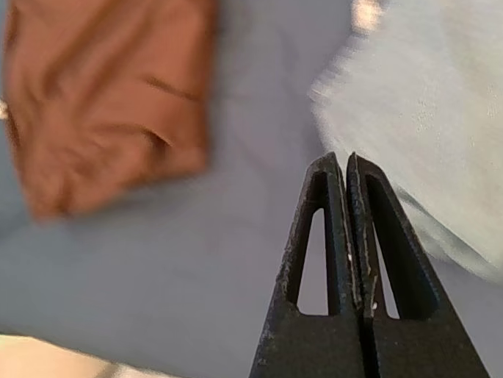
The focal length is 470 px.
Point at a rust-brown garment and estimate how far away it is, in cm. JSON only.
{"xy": [111, 4], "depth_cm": 47.3}
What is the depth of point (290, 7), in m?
0.49
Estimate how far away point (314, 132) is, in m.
0.46
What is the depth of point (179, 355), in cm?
45.6
